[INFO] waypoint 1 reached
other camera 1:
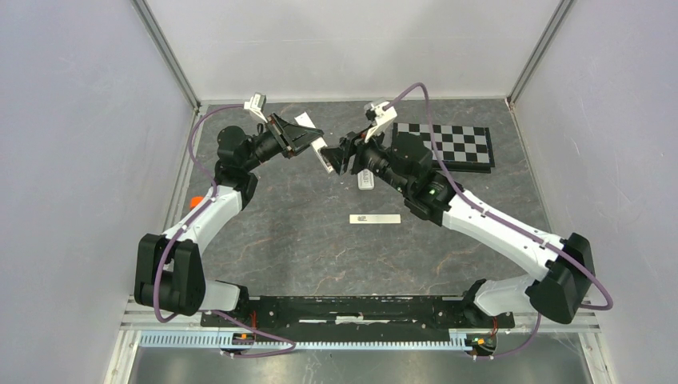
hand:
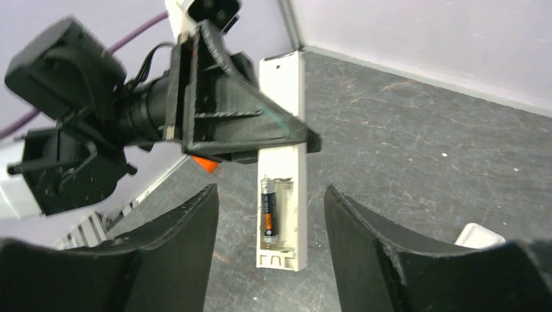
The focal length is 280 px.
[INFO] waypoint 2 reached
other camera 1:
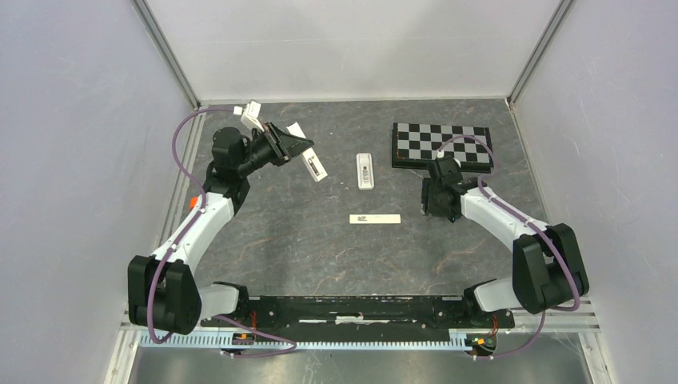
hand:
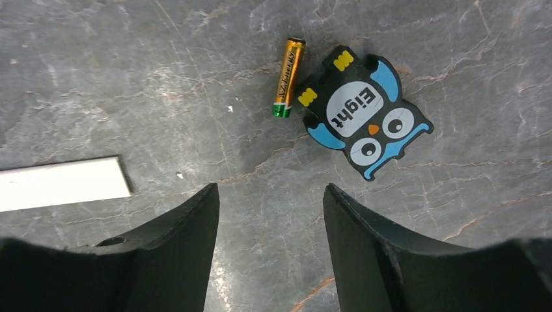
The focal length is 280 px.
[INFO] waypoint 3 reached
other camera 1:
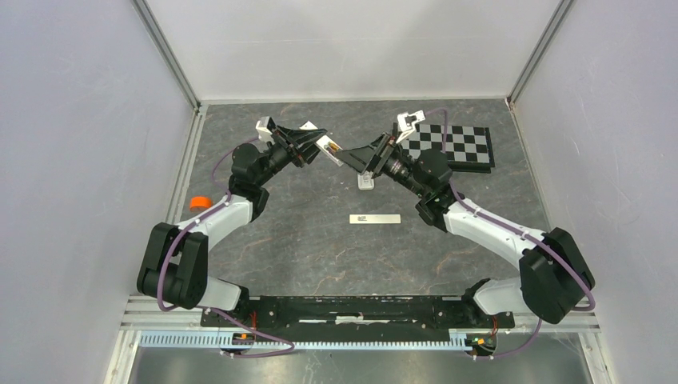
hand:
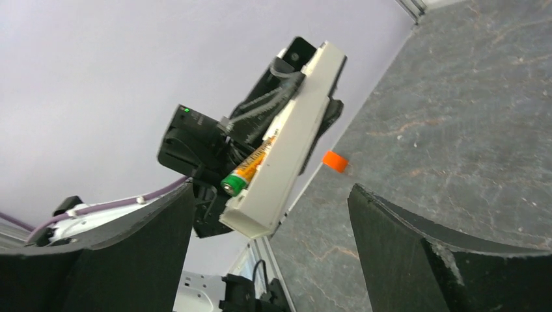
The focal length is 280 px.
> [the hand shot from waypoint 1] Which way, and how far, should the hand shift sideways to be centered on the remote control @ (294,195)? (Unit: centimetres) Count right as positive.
1.5
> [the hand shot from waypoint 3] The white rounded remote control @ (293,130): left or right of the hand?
right
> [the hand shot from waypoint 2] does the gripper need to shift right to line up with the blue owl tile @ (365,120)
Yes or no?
Yes.
